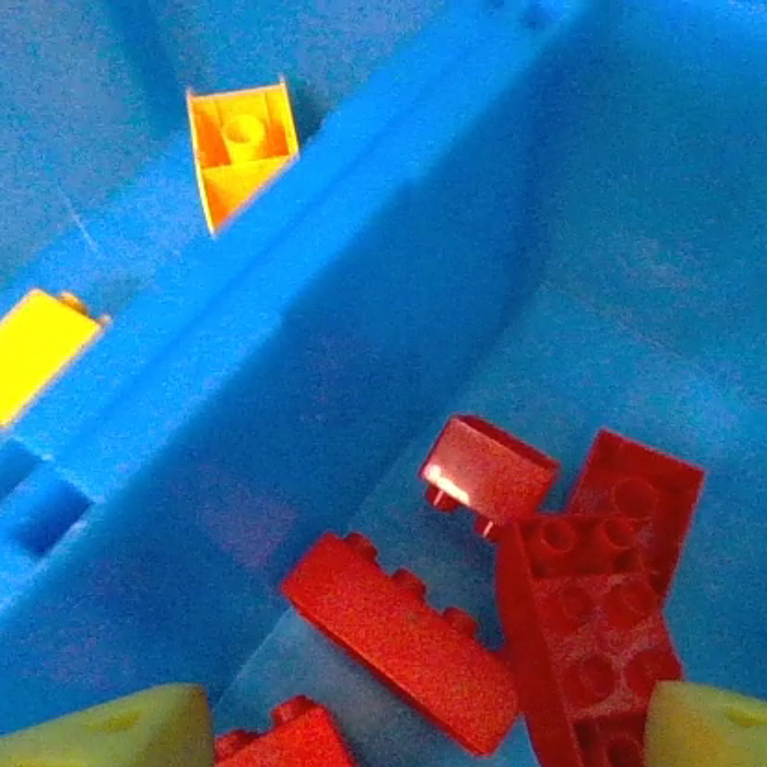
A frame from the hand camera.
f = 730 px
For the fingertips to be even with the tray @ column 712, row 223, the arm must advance 13 cm.
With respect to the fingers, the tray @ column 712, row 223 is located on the right.
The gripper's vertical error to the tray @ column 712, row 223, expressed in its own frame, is 4 cm up.
